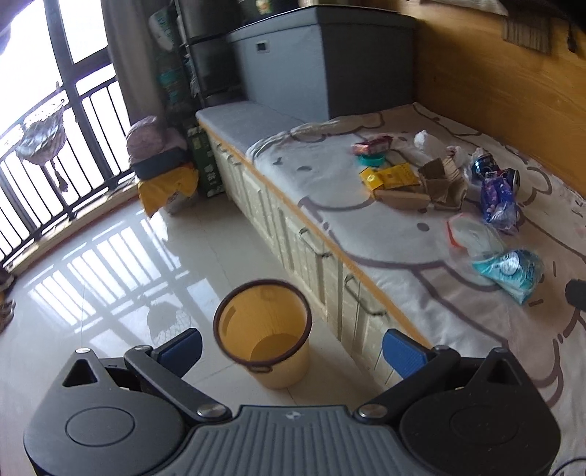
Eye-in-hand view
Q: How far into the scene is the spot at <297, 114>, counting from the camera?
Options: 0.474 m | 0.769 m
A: 0.769 m
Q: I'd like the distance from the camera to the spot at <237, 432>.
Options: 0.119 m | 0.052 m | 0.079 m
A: 0.052 m
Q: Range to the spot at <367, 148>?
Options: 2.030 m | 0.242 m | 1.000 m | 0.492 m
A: 0.492 m
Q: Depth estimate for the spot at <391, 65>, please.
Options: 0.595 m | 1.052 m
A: 0.595 m
